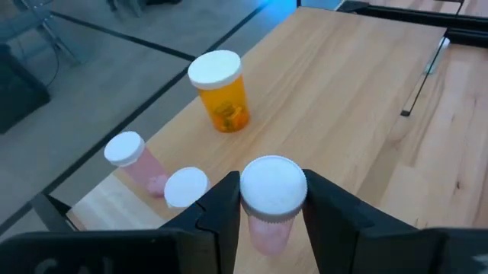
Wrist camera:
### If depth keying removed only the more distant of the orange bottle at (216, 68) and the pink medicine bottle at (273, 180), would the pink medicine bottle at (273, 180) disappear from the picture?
no

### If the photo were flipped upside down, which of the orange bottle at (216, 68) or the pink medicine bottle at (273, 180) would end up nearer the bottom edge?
the orange bottle

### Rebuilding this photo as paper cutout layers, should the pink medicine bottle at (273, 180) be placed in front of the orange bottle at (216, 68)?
yes

